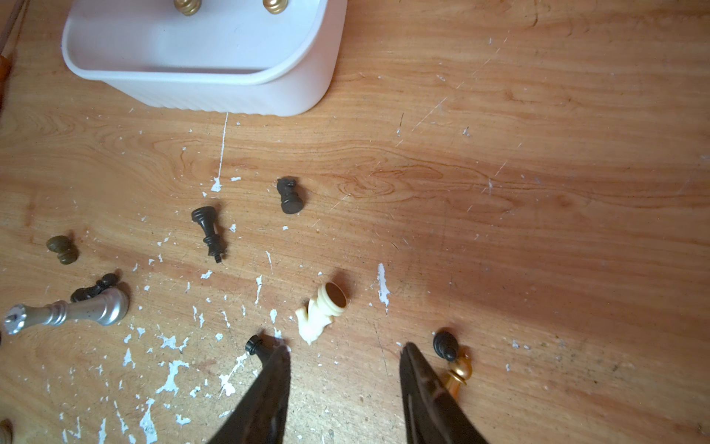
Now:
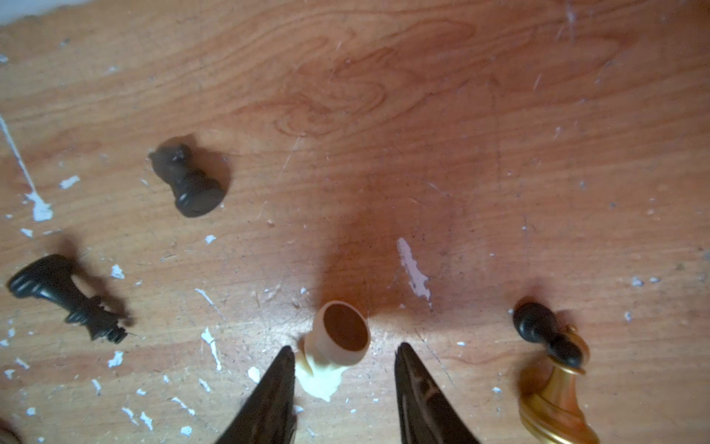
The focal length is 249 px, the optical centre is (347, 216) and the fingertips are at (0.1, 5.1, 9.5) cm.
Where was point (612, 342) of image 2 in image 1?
[496, 383]
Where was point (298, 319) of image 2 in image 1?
[310, 289]
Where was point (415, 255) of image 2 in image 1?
[386, 276]
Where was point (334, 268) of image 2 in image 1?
[340, 267]
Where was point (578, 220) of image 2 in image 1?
[482, 289]
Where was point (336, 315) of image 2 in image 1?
[333, 288]
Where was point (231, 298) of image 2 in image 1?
[281, 263]
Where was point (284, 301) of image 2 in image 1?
[308, 275]
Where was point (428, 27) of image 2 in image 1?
[421, 168]
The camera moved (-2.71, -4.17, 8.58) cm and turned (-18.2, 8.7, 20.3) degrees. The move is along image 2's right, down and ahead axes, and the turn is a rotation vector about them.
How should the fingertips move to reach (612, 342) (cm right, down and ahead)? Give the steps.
Match in image 1: (496, 383)
Lens distortion: small
Corrected for the turn = (496, 383) rotated by (18.2, -8.7, -20.3) degrees = (463, 237)
Shift in x = 463 − 612 = -149 px
Pixels from centre = 463 − 347 = 116 px
Depth = (focal length × move right − pixels from centre × move ahead) ÷ shift = (249 × (-2.71) − 116 × 8.58) ÷ (-149) = (-674.79 − 995.28) ÷ (-149) = -1670.07 ÷ (-149) = 11.2 cm
Right of the camera ≈ 12.0 cm
Down from the camera ≈ 5.3 cm
From the fingertips = (right, down, depth) − fingertips = (12.0, 5.3, 11.2) − (0.1, 5.1, 9.5) = (11.9, 0.2, 1.7) cm
Between the fingers? no
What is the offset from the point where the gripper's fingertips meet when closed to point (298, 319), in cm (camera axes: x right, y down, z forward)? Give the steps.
Match in image 1: (310, 289)
Lens distortion: small
Corrected for the turn = (310, 289) rotated by (18.2, -8.7, -20.3) degrees = (287, 225)
Shift in y = 225 − 319 = -94 px
Pixels from centre = 225 − 216 = 9 px
Depth = (focal length × move down − pixels from centre × move ahead) ÷ shift = (249 × (-4.17) − 9 × 8.58) ÷ (-94) = (-1038.33 − 77.22) ÷ (-94) = -1115.55 ÷ (-94) = 11.9 cm
Right of the camera ≈ -2.3 cm
Down from the camera ≈ 4.6 cm
From the fingertips = (right, down, depth) − fingertips = (-2.3, 4.6, 11.9) − (0.1, 5.1, 9.5) = (-2.4, -0.5, 2.4) cm
Between the fingers? no
